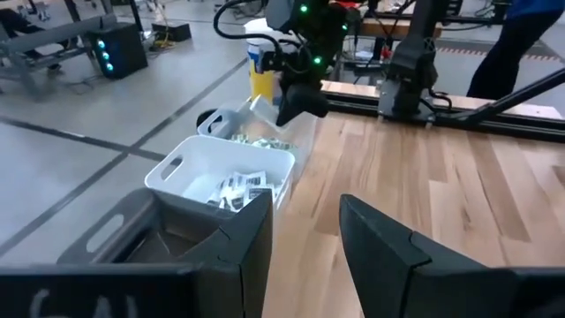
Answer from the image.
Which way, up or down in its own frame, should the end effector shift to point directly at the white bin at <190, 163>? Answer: down
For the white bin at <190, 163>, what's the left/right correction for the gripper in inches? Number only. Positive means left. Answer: 6.9
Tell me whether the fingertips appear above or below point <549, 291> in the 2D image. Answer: above
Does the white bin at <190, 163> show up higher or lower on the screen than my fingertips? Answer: higher
